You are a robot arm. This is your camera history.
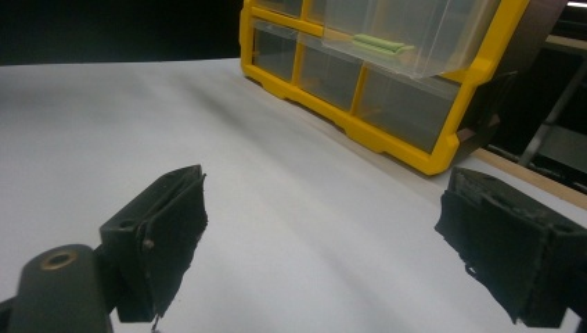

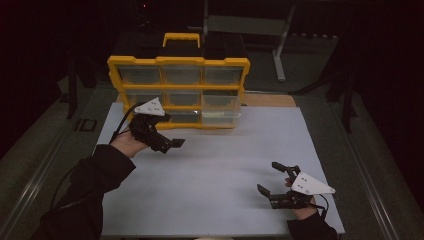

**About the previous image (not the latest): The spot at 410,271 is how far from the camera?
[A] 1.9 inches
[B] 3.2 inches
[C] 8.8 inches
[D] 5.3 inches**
[C]

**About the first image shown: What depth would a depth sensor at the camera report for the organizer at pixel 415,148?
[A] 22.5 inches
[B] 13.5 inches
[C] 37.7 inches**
[B]

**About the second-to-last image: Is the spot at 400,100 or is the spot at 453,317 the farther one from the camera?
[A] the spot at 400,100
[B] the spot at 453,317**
[A]

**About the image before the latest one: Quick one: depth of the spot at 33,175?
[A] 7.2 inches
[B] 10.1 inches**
[B]

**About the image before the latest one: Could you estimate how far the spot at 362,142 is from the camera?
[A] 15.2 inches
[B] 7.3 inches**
[A]

